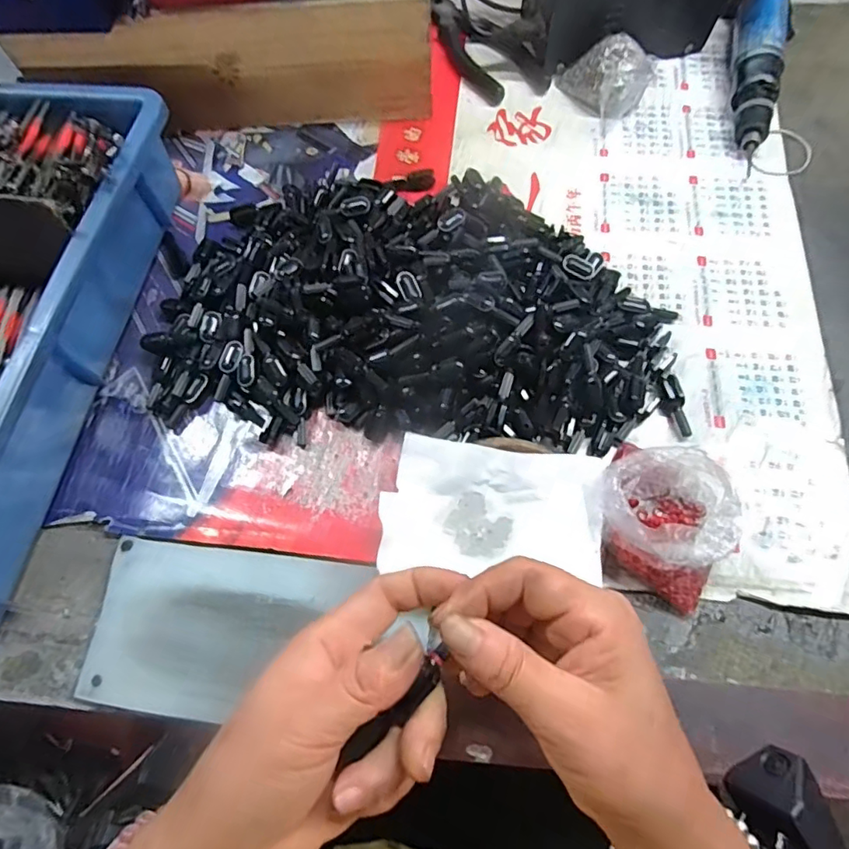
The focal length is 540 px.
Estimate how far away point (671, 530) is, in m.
0.288
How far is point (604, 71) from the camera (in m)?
0.439
